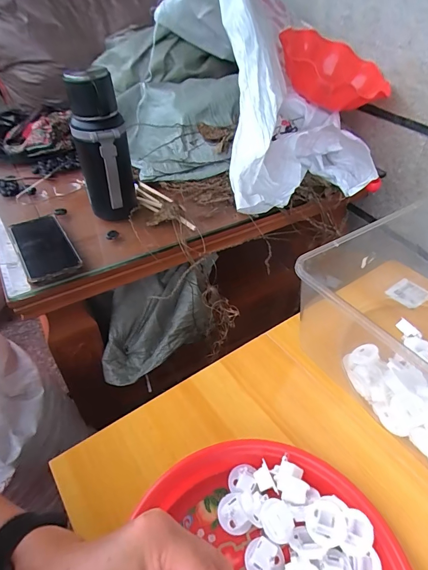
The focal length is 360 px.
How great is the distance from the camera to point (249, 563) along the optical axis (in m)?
0.301

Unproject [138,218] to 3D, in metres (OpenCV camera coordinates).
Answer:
(-0.136, -0.119, 0.641)

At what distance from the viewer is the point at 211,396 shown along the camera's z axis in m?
0.419

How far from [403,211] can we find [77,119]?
476 millimetres

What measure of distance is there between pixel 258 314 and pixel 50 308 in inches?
19.76

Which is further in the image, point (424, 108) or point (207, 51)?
point (207, 51)

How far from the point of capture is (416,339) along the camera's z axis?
0.478 m

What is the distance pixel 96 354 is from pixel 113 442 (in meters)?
0.312

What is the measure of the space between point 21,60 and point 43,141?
0.756 ft

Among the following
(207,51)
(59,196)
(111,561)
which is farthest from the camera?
(207,51)

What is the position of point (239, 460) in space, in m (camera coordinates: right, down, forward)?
(0.026, 0.176, 0.358)

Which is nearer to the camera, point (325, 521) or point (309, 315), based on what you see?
point (325, 521)

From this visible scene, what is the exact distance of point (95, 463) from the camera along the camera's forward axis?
14.65 inches

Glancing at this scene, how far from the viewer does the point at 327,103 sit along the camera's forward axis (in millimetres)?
698

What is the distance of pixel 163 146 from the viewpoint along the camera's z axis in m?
0.776

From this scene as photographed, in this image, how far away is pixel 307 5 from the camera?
36.08 inches

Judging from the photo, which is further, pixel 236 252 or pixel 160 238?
pixel 236 252

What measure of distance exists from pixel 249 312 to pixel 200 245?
0.303 metres

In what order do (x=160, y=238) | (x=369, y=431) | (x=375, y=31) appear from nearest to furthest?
1. (x=369, y=431)
2. (x=160, y=238)
3. (x=375, y=31)

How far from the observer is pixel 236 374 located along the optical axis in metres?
0.443

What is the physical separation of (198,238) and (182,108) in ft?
1.233

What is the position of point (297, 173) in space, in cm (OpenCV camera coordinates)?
(14.7, -19.5, 62.3)

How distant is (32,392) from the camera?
0.587 m
